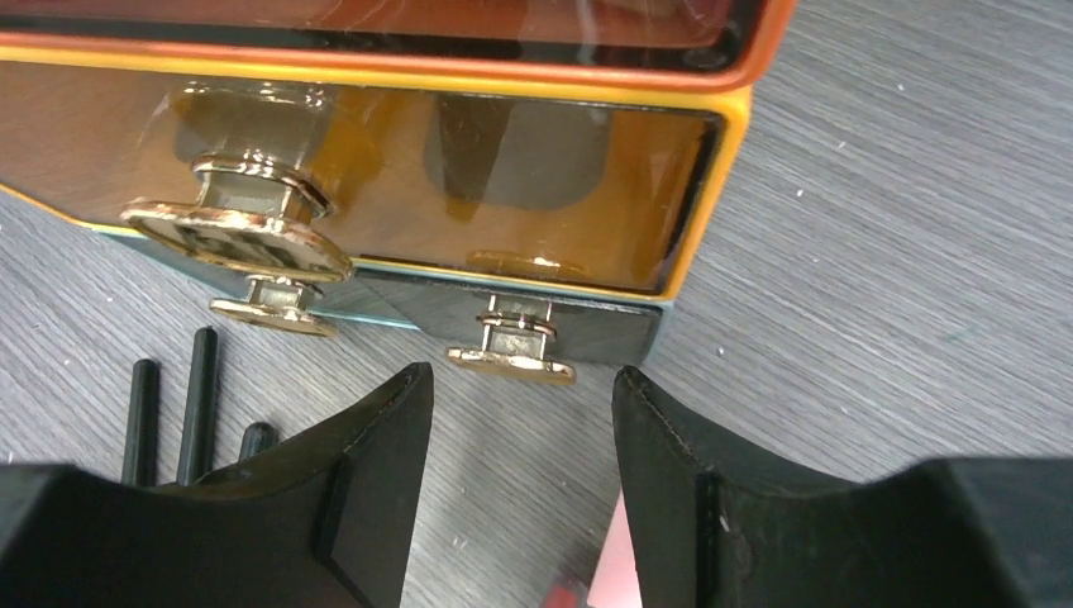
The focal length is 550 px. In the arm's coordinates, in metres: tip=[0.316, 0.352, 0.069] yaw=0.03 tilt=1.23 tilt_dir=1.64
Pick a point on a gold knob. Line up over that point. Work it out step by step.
Gold knob: pixel (515, 319)
Spot straight below the gripper: (521, 381)
Offset right in the image ≈ 0.000 m
Offset up in the image ≈ 0.015 m
Image right, in the arm's axes = (cos(yaw), sin(yaw)) = (cos(0.03), sin(0.03)) = (1.000, 0.030)
Image up, in the arm's axes = (-sin(yaw), cos(yaw)) = (-0.030, 1.000)
Move = offset right · image right + offset up · image up = 0.000 · (1.000, 0.030) + 0.015 · (-0.030, 1.000) = (0.000, 0.015) m
Target = tip + move = (0.316, 0.352) + (0.000, 0.015) = (0.316, 0.367) m
Length of the move = √(0.000² + 0.015²) = 0.015 m
Lined up before the move (within 0.02 m)? 0.015 < 0.02, so yes
